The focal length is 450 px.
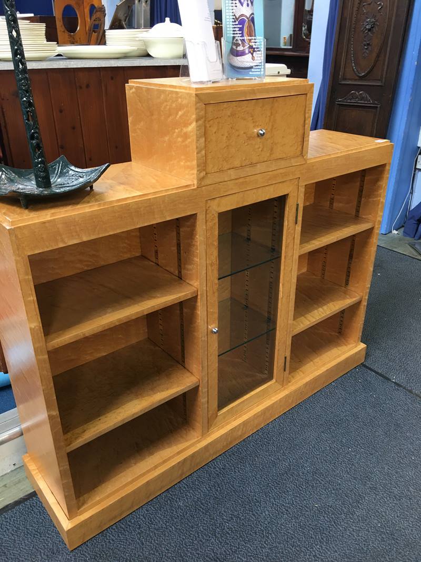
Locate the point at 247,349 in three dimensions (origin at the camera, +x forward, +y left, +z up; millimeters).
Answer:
(1646, -137, -254)

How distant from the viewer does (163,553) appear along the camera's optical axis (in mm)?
1312

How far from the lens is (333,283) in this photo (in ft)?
6.68

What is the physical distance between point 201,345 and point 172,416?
394 millimetres

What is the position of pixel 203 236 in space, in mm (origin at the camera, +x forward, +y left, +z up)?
(1263, 20, 125)

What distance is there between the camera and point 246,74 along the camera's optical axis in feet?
4.26

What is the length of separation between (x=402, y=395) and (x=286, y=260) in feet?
2.87

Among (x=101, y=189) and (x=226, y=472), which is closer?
(x=101, y=189)

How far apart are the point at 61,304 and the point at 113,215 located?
0.33 m

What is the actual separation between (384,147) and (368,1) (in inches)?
75.4

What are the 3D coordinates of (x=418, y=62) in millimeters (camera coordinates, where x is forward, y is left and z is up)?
(2984, -1389, 1461)

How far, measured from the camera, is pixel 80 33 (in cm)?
217

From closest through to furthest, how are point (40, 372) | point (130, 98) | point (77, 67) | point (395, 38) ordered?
point (40, 372), point (130, 98), point (77, 67), point (395, 38)

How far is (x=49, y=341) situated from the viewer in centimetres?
108

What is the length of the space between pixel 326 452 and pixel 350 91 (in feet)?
8.71

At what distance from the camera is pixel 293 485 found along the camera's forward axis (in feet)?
4.99

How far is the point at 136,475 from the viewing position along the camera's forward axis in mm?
1415

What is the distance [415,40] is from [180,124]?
8.38ft

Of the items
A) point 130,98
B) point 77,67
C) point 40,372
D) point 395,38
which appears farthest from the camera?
point 395,38

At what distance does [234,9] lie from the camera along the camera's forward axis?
47.9 inches

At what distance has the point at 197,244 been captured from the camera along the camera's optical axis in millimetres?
1267

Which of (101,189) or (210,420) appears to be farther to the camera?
(210,420)

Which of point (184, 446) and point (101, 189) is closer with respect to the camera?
point (101, 189)
